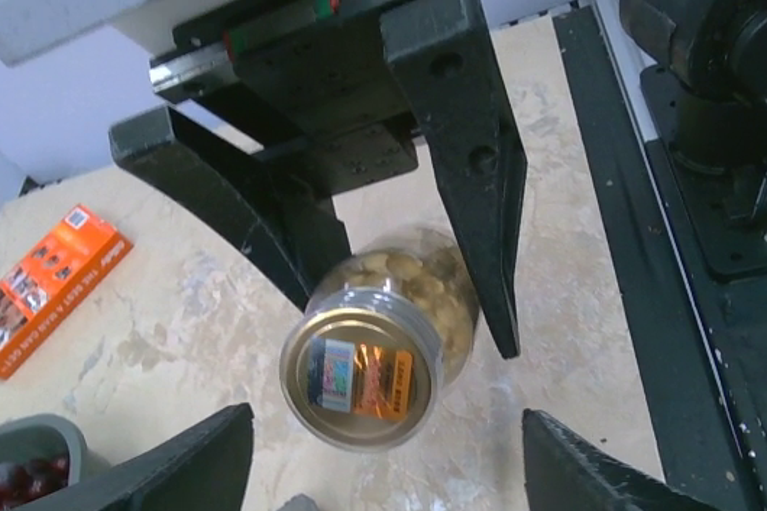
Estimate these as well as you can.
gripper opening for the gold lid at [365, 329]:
0.037 meters.
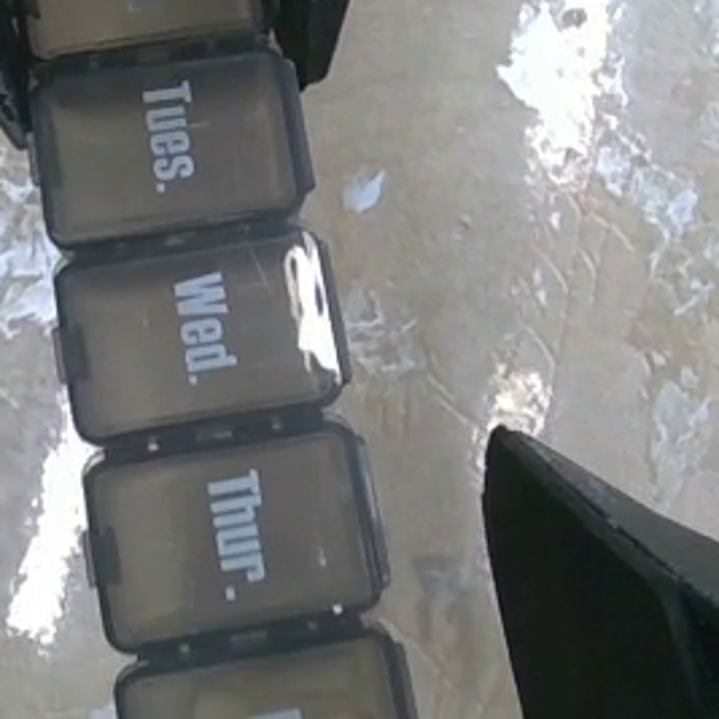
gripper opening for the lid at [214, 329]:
0.025 meters.
